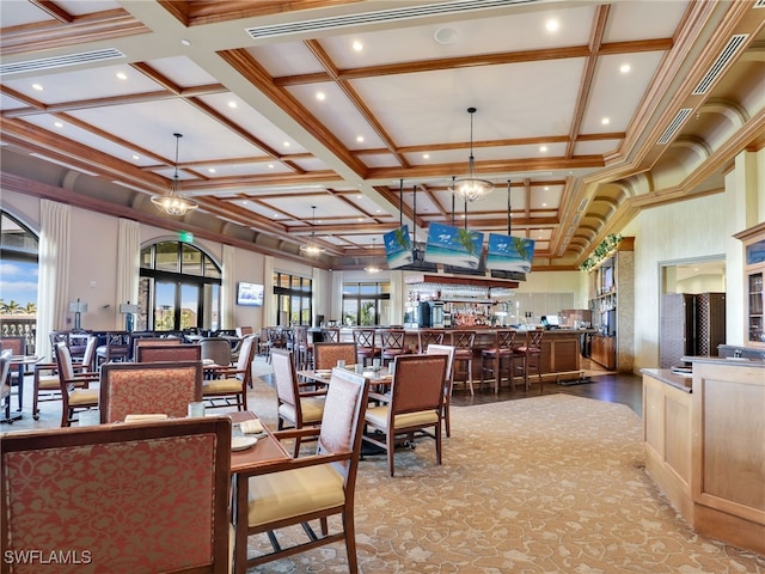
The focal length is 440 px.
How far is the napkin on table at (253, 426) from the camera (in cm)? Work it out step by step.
Edge pixels: (239, 427), (263, 427)
Physical size ~ 12.3 cm
Size in pixels = 263 - 239 = 24 px
Depth = focal length * physical size / size in pixels = 440 * 12.3 / 24 = 225.5 cm
